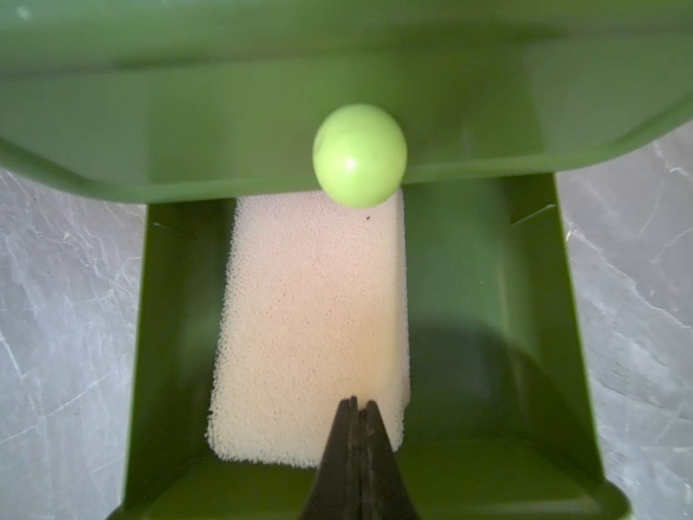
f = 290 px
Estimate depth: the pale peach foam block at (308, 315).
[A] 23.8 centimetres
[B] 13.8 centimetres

B

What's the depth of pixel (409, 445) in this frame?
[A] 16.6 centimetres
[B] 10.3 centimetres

A

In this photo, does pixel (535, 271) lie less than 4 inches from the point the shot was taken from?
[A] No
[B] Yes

A

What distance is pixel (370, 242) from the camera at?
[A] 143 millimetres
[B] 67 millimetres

A

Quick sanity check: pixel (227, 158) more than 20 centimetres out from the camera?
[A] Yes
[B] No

B

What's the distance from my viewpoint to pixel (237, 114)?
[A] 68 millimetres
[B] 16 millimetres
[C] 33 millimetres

A

